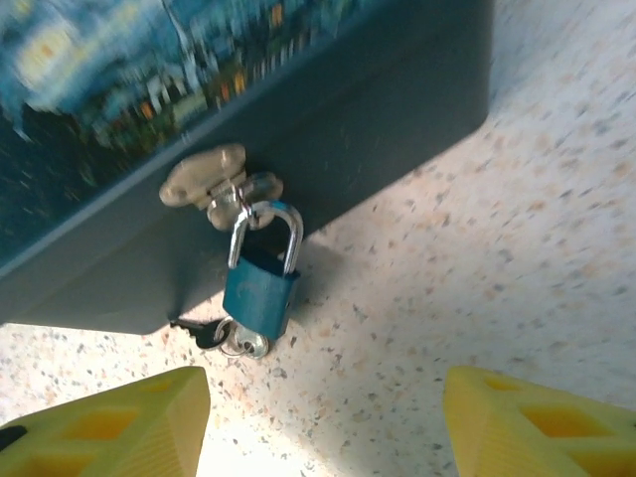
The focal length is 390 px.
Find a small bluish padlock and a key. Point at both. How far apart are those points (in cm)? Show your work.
Small bluish padlock: pixel (261, 282), depth ~ 12.0 cm
Key: pixel (209, 337), depth ~ 14.9 cm
Offset across the image ~ 3.4 cm
Depth offset = 14.9 - 12.0 = 2.9 cm
Straight-line distance = sqrt(offset across the image**2 + depth offset**2) = sqrt(3.4**2 + 2.9**2) = 4.5 cm
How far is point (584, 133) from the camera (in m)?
0.126
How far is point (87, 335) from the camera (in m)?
0.173
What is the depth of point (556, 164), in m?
0.126
